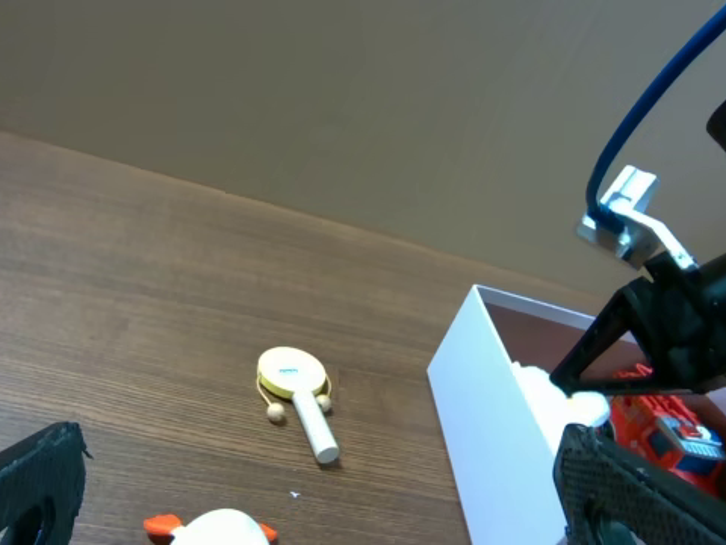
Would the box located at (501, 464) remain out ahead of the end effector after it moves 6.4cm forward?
Yes
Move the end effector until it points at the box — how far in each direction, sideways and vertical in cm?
Right: 10.0cm and down: 14.4cm
